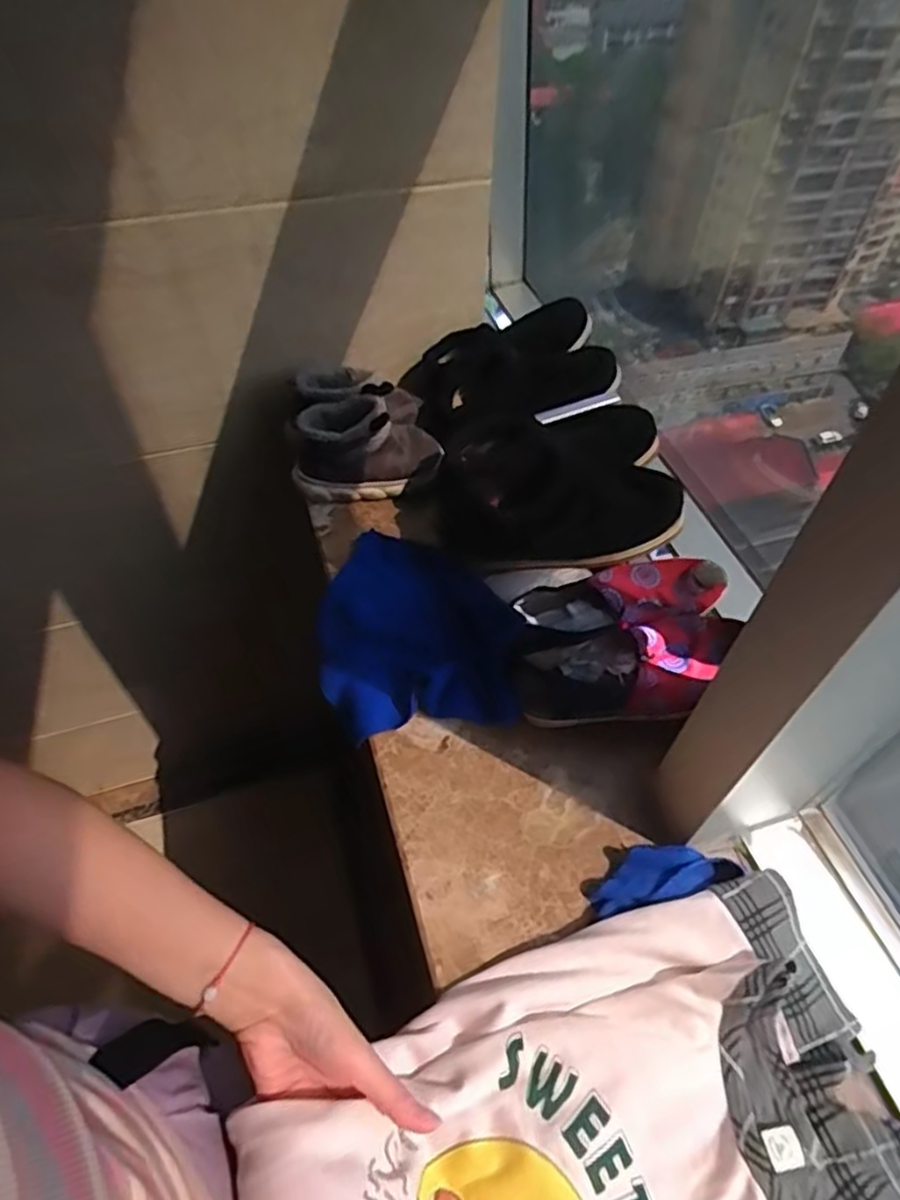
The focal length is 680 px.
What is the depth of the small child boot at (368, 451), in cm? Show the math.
Edges: (295, 451), (443, 452)
Real size ≈ 18.5 cm
Size in the image = √((443 − 295)² + (452 − 451)²) = 148 px
Depth = focal length × real size / size in the image = 680 × 18.5 / 148 = 85.0 cm
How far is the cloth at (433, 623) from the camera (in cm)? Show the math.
Edges: (371, 530), (371, 738)
Real size ≈ 22.0 cm
Size in the image = 738 − 530 = 208 px
Depth = focal length × real size / size in the image = 680 × 22.0 / 208 = 71.9 cm
